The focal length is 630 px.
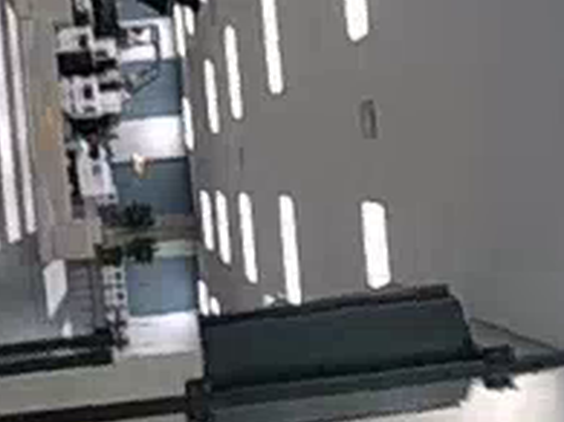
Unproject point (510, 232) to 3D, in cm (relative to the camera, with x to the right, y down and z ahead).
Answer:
(95.6, 9.2, 295.7)

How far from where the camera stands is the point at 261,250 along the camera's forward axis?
7.531 meters

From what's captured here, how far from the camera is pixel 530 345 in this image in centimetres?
285.2

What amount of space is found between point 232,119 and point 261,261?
202.0cm

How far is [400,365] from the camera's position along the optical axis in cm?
168.4

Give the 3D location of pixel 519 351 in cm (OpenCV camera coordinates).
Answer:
(95.3, 58.2, 285.5)

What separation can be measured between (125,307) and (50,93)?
5.432m

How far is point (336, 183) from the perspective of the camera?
16.317 feet

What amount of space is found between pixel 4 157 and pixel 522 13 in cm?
344.7

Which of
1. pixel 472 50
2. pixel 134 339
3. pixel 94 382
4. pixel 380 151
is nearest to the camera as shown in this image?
pixel 94 382

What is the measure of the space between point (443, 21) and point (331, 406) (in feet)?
7.369

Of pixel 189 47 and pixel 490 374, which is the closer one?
pixel 490 374

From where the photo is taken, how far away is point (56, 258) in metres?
5.964

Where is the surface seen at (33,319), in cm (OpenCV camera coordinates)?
(-204.0, 90.3, 488.6)

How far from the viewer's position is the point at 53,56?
20.048 feet

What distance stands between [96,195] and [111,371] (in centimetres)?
609.0

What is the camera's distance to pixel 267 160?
6927 mm

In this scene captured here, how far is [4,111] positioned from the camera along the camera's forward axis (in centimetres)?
452.7

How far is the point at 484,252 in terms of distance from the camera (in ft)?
10.384

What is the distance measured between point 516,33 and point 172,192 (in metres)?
8.782

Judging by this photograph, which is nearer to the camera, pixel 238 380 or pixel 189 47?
pixel 238 380

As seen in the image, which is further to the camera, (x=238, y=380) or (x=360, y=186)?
(x=360, y=186)

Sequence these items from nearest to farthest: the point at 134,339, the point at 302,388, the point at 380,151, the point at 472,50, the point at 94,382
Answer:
the point at 302,388, the point at 94,382, the point at 472,50, the point at 380,151, the point at 134,339
